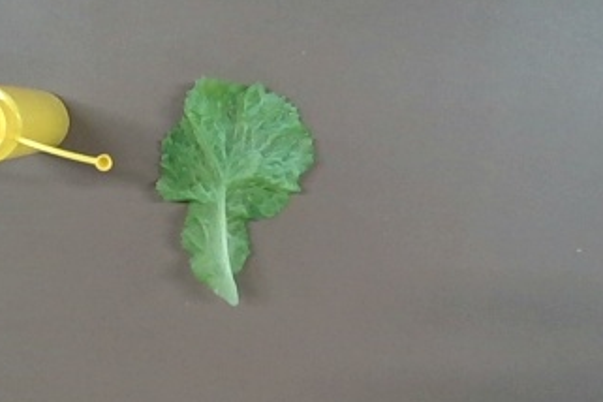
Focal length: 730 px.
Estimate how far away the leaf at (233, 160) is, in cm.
57.0
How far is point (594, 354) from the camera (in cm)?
61.1
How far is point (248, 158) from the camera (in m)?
0.566
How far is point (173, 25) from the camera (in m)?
0.561
